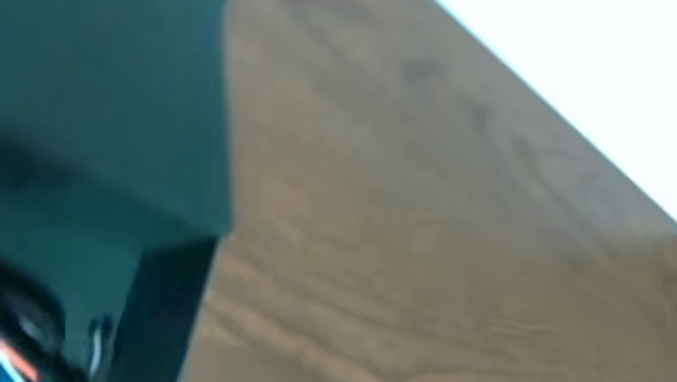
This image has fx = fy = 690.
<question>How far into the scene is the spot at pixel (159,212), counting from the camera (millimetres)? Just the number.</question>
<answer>306</answer>
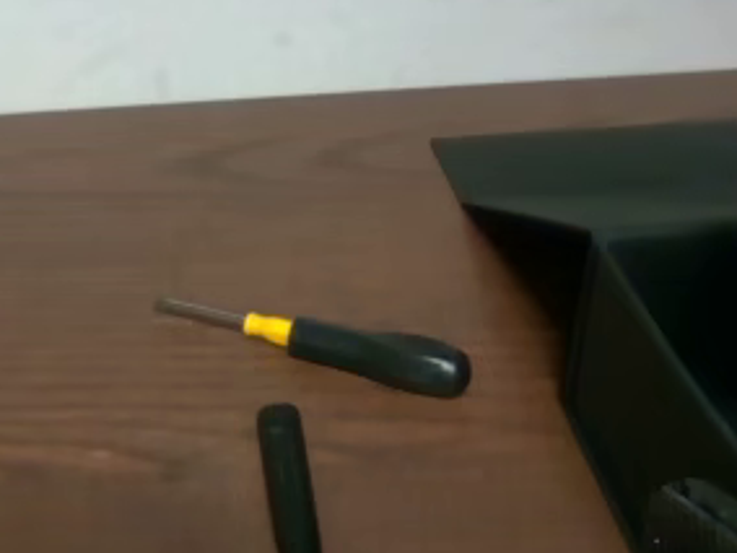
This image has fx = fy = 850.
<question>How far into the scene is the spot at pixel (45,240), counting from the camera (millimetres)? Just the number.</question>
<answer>449</answer>
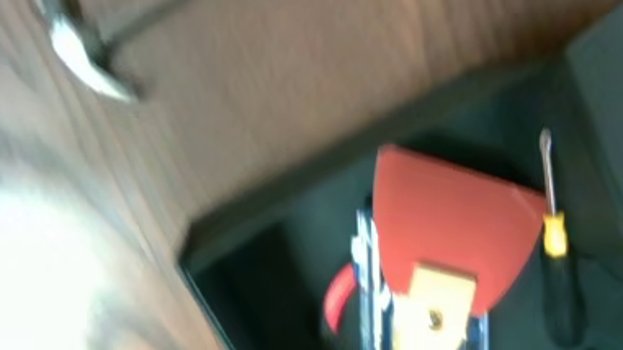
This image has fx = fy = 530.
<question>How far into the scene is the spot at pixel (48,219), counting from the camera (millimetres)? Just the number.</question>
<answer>280</answer>
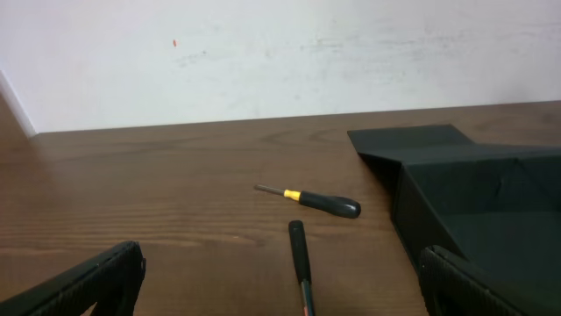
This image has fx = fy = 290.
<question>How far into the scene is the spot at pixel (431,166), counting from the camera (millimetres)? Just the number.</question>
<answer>303</answer>
